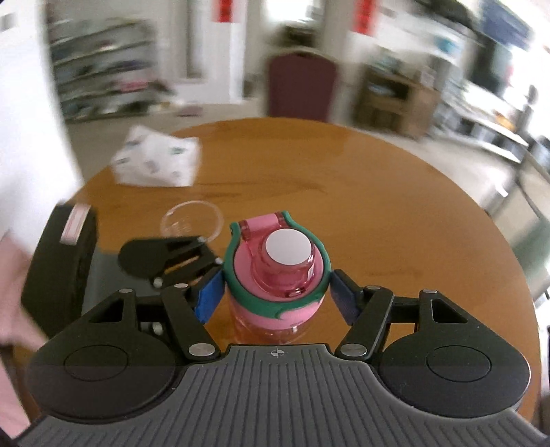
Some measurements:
Answer this for the image: the surface at (366, 274) closer to the camera than the surface at (203, 139)? Answer yes or no.
Yes.
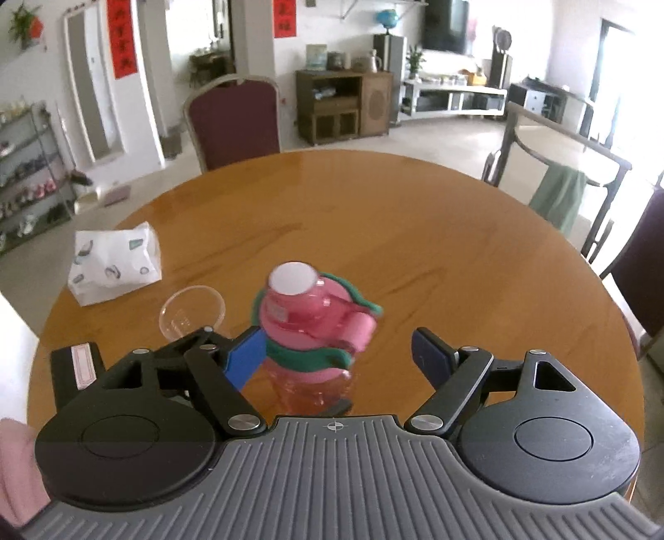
Answer this for the image: the surface at (243, 237) closer to the camera than the surface at (332, 48)? Answer yes or no.
Yes.
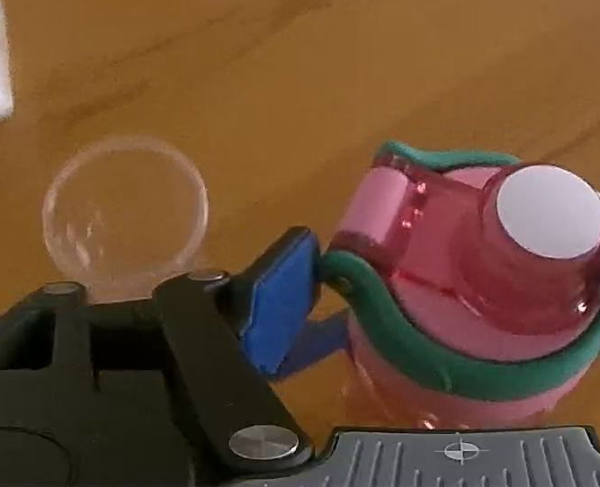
Answer this for the image: the surface at (220, 401) closer to the camera than the surface at (73, 15)? Answer yes or no.
Yes.
